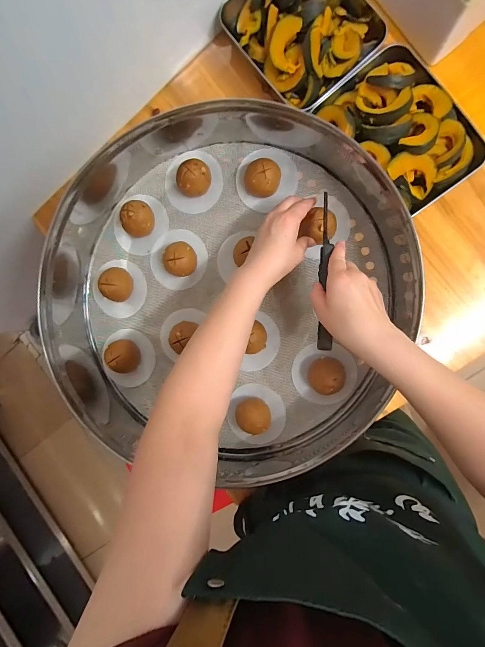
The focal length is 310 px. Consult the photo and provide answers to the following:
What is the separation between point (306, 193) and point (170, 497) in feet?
1.421

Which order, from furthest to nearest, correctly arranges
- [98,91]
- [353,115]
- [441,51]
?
[98,91] → [441,51] → [353,115]

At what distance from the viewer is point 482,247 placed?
0.539 m

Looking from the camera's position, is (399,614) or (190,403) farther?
(190,403)

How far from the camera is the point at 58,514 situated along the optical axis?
76.40 inches

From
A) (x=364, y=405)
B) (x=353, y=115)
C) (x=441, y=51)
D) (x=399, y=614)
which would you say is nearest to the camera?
(x=399, y=614)

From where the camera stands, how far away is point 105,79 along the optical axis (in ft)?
2.502

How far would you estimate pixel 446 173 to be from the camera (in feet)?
1.616

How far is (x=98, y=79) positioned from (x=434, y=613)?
109.2 centimetres

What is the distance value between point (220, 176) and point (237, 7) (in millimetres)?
341

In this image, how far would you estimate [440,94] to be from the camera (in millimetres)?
483

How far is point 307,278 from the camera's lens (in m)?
0.482

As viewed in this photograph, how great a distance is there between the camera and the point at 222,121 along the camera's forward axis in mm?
494

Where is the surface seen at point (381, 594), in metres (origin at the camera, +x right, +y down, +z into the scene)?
(0.088, 0.172, 0.194)

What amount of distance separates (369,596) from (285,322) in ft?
1.131

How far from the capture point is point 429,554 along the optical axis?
0.780 ft

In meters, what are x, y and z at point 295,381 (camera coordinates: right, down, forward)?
(0.085, 0.092, 0.486)

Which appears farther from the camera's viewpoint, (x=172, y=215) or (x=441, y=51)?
(x=441, y=51)

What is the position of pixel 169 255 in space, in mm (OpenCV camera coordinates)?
(-112, -104, 472)

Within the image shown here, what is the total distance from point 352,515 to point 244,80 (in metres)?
0.724

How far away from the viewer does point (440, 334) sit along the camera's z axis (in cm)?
55.7

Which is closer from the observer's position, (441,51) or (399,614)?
(399,614)
